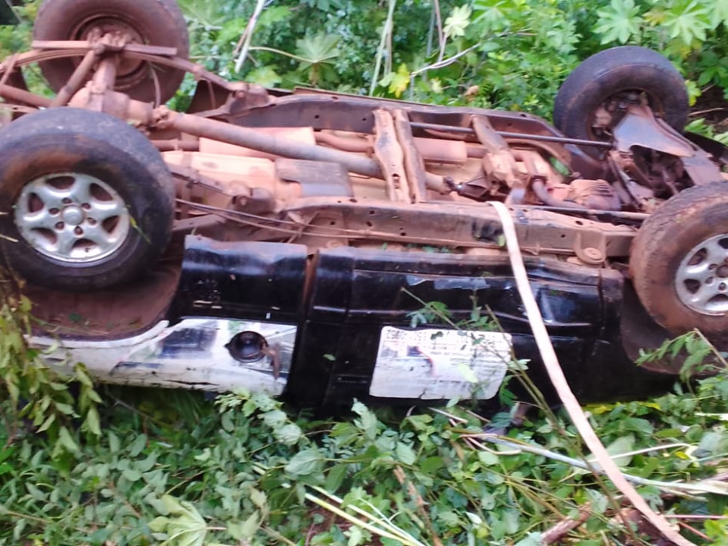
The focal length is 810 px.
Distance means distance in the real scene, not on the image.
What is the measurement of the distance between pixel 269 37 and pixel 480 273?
348 cm

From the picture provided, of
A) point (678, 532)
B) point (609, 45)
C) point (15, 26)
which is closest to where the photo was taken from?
point (678, 532)

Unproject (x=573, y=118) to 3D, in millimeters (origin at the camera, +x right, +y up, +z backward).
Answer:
(1064, 788, -4171)

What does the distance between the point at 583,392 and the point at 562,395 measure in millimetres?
483

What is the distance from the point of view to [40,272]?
8.81 ft

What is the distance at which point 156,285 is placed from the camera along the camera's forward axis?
297 cm

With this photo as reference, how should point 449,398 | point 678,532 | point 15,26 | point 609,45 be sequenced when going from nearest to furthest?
point 678,532
point 449,398
point 609,45
point 15,26

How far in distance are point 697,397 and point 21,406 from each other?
2722 mm

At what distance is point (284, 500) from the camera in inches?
120

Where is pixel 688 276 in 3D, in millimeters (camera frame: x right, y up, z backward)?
(1212, -14, -3073)

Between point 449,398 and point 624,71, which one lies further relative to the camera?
point 624,71

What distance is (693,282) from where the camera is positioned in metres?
3.13

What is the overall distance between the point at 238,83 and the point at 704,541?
278cm

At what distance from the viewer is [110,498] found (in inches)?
122

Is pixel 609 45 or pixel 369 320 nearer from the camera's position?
pixel 369 320

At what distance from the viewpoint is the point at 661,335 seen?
3248mm

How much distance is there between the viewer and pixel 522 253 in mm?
3086

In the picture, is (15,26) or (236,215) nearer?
(236,215)

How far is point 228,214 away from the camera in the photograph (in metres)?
2.91

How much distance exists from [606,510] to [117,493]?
180 cm

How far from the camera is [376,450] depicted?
295cm

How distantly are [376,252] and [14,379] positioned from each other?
1.31 metres

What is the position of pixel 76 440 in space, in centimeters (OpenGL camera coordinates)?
(-113, -66, -317)
